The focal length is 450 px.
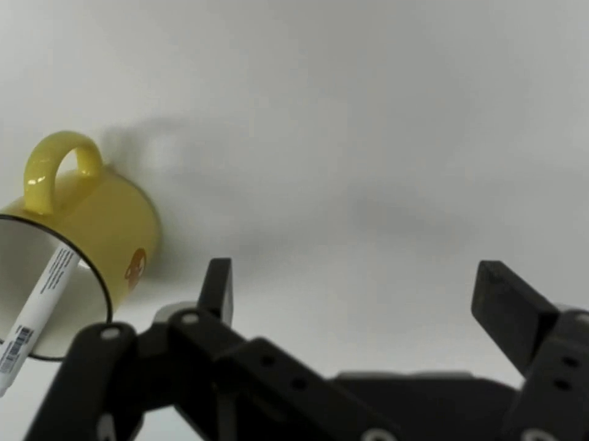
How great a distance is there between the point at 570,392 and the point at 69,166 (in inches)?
11.52

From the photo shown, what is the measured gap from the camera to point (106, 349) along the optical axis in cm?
10.0

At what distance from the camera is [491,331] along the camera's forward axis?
0.152 m

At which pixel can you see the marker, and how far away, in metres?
[32, 318], 0.251 metres

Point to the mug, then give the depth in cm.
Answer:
[118, 208], 26.5 cm

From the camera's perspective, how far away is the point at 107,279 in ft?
0.752

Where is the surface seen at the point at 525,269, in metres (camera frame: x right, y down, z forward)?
(0.144, 0.031, 0.291)

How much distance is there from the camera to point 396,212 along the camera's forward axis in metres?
0.282

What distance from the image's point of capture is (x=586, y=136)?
0.250 metres

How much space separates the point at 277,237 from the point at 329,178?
5.5cm

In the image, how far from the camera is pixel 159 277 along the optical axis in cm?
32.6

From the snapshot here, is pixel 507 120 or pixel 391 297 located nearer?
pixel 507 120

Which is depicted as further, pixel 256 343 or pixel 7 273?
pixel 7 273

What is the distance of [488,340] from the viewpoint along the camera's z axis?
12.60 inches

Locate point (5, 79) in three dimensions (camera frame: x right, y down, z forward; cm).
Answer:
(-17.7, -8.7, 26.8)

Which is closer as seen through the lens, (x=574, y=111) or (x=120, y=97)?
(x=574, y=111)

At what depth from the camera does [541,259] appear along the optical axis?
0.939ft

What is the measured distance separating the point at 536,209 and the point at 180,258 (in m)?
0.229

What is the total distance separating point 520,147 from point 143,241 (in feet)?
0.742
